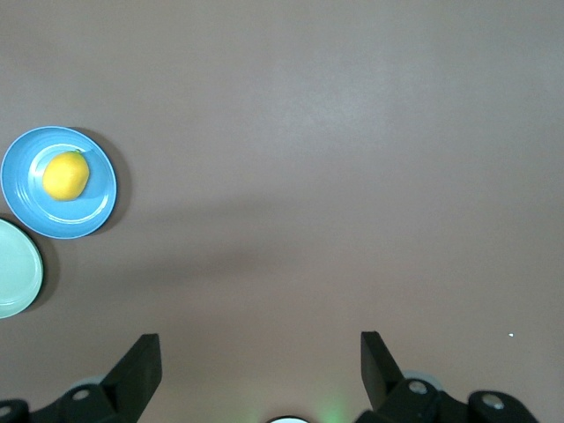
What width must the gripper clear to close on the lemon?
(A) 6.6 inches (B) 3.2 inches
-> B
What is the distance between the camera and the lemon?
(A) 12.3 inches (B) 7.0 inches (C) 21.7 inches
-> C
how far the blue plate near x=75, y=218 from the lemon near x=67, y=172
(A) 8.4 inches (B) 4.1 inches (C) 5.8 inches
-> B
